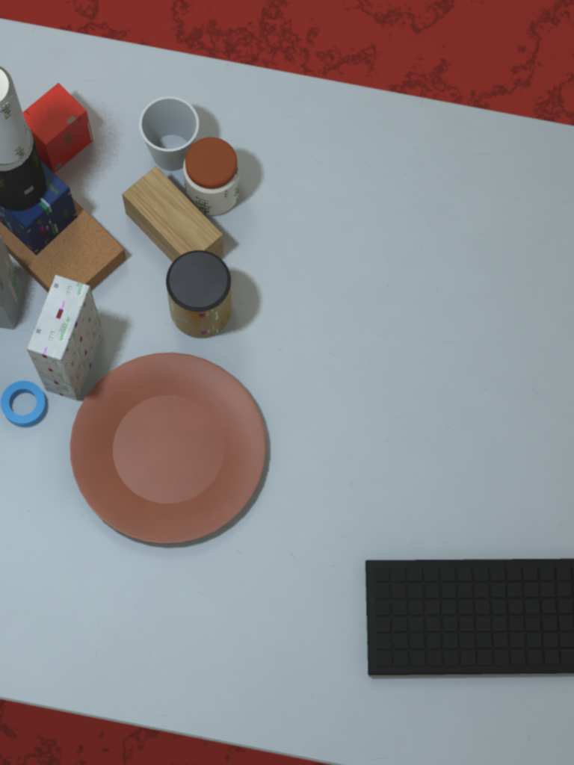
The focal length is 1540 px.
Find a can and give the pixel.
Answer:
(199,293)

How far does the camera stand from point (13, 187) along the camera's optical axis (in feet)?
5.515

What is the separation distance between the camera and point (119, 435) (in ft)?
5.948

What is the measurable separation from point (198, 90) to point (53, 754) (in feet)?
3.625

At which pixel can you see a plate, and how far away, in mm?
(167, 447), 1811 mm

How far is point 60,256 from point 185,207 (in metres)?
0.161

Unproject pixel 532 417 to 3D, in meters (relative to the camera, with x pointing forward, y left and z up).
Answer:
(1.837, -0.292, -0.042)

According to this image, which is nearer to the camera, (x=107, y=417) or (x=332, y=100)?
(x=107, y=417)

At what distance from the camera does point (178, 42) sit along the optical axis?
2764 millimetres

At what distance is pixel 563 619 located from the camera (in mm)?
1758

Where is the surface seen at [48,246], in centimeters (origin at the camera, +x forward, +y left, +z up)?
(183.7, 28.4, 16.2)

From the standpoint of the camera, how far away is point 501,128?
76.17 inches

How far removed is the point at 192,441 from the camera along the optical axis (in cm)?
181.4

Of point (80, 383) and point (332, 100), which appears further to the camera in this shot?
point (332, 100)

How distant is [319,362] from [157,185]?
11.24 inches

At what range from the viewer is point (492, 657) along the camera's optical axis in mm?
1748

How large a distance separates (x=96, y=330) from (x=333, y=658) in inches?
18.40

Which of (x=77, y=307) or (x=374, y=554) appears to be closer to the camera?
(x=77, y=307)

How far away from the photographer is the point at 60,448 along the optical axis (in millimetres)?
1811
